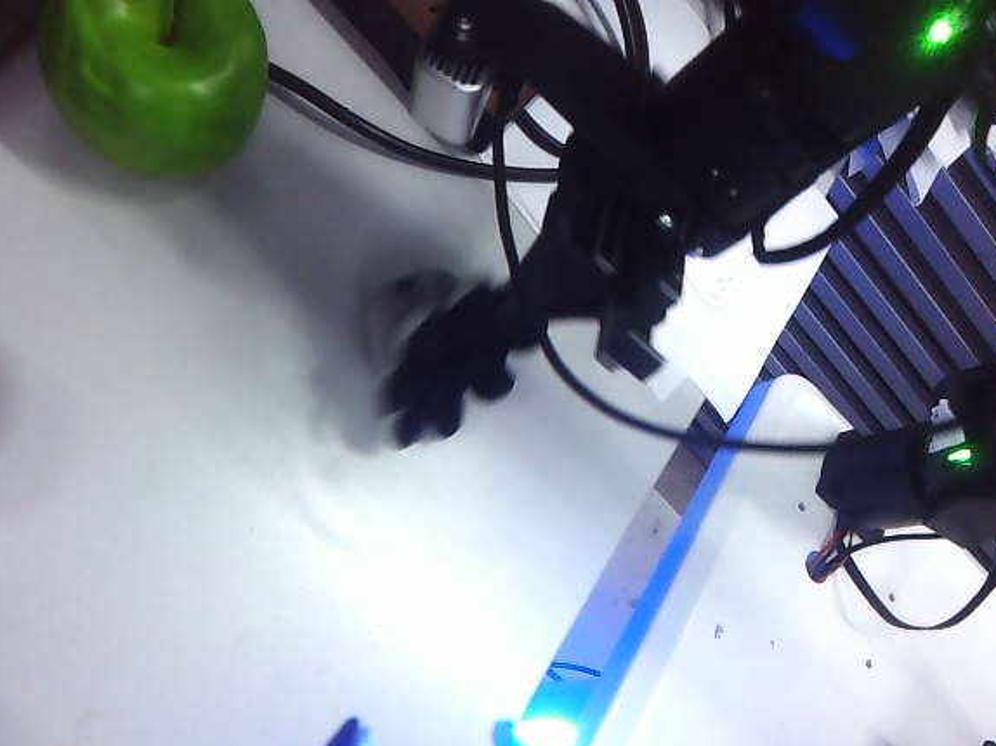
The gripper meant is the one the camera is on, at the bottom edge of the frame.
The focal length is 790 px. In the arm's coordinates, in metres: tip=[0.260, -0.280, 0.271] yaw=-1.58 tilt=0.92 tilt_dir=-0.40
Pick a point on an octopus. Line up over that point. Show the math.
Octopus: at (399, 309)
Going straight down, the gripper lands at: (188, 691)
Gap right in the picture ≈ 0.069 m
Gap up in the picture ≈ 0.176 m
Picture right, in the arm's axes = (cos(yaw), sin(yaw)) = (cos(-1.58), sin(-1.58)) = (-0.009, -1.000)
Picture up, in the arm's axes = (-sin(yaw), cos(yaw)) = (1.000, -0.009)
Move = gap right * picture right + gap up * picture up = 0.069 * (-0.009, -1.000) + 0.176 * (1.000, -0.009) = (0.175, -0.071) m
Goal = tip + move = (0.260, -0.280) + (0.175, -0.071) = (0.435, -0.351) m
Distance to move = sqrt(0.175^2 + (-0.071)^2) = 0.189 m
Lined up already (within 0.02 m)? 0.189 >= 0.02, so no
